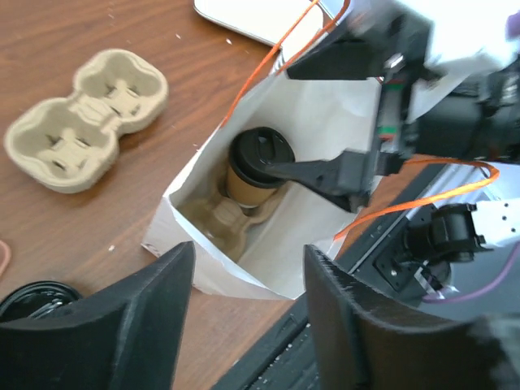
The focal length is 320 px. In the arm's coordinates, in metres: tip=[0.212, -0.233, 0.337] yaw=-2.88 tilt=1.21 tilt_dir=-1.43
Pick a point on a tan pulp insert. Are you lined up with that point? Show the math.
Tan pulp insert: at (62, 142)
Spot straight below the gripper: (183, 291)
Offset right in the image: about -0.176 m
Offset up in the image: about 0.183 m
Image right, in the arm's axes = (cos(yaw), sin(yaw)) = (cos(-2.88), sin(-2.88)) = (-0.966, -0.259)
Image up, in the arm's axes = (-sin(yaw), cos(yaw)) = (0.259, -0.966)
Move = offset right * image right + offset up * image up = -0.176 * (-0.966, -0.259) + 0.183 * (0.259, -0.966) = (0.217, -0.131) m
Target = tip + move = (0.212, -0.233) + (0.217, -0.131) = (0.429, -0.364) m
Length of the move = sqrt(0.217^2 + (-0.131)^2) = 0.253 m
Lined up (within 0.02 m)? 0.253 >= 0.02, so no
